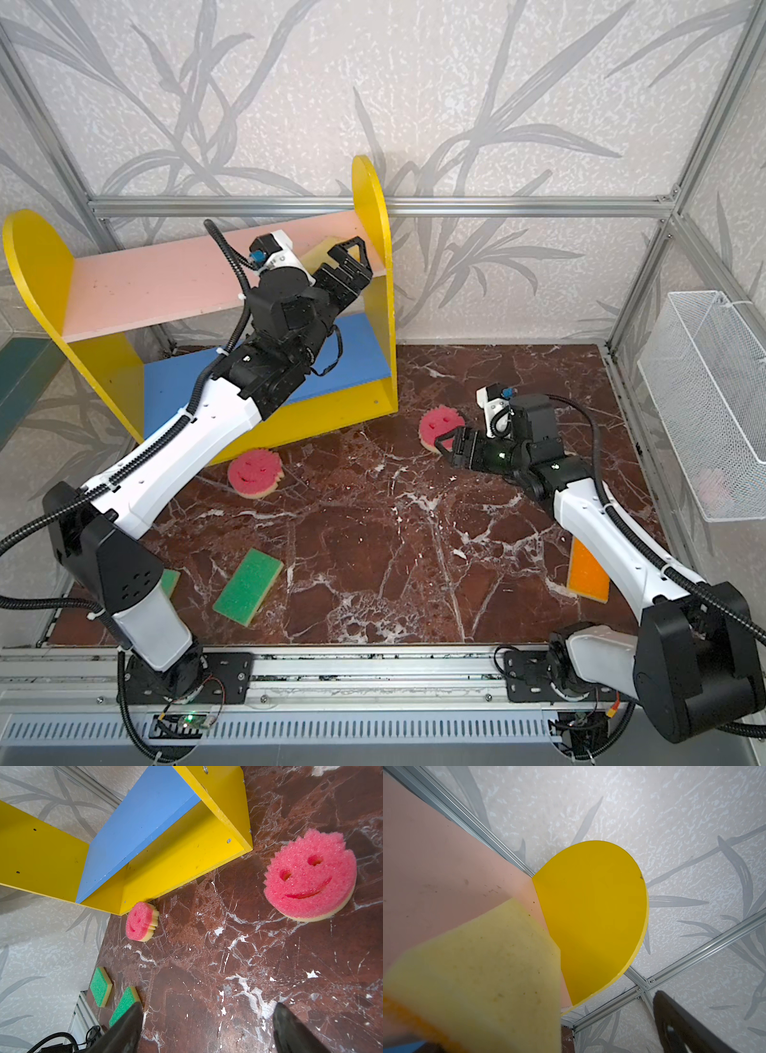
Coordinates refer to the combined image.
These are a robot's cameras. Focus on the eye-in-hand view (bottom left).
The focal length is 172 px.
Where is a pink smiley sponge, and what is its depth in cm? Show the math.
Location: (311, 877)
Opposite edges: (289, 842), (334, 913)
Apparent size = √((334 − 289)² + (913 − 842)²) = 84 px
Physical size ≈ 10.2 cm
Depth = focal length × physical size ÷ apparent size = 172 × 10.2 ÷ 84 = 20.9 cm
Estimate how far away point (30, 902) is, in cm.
57.0
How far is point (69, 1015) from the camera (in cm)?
67.6
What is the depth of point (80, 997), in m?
0.678
